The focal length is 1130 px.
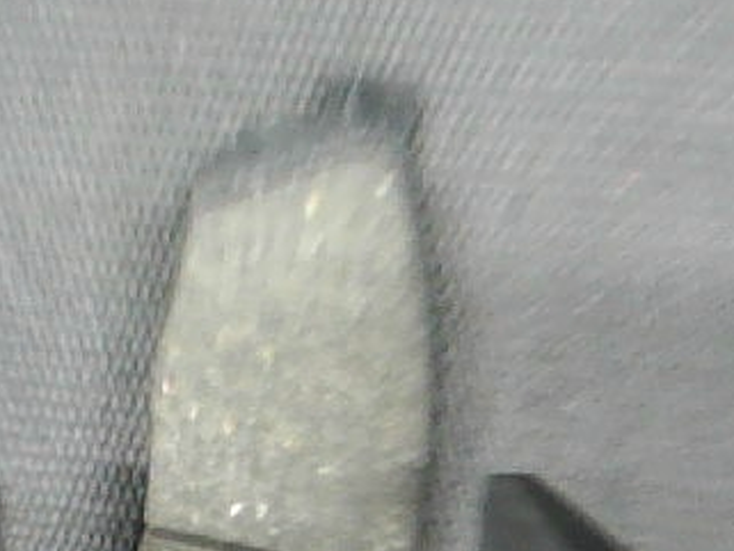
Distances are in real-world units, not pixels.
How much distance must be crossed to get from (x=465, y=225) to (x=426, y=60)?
2.2cm

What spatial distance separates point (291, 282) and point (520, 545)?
5.8cm

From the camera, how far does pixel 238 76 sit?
0.494 feet

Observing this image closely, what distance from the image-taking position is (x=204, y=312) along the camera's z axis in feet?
0.510

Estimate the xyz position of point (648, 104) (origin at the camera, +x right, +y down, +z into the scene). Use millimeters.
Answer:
(35, -22, 150)

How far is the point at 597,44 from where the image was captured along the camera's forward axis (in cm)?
14.9

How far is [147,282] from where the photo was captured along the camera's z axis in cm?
15.6

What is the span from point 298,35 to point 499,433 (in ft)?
0.197

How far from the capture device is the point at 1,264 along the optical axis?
0.510 ft

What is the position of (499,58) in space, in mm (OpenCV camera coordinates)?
(17, -28, 149)

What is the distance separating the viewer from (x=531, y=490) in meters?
0.119

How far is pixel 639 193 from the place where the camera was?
152mm

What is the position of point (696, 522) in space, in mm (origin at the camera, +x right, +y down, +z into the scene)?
(44, 33, 159)

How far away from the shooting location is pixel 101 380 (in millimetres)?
158

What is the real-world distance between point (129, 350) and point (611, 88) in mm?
73

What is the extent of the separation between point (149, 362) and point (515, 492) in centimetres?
6.1

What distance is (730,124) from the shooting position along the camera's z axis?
0.494ft
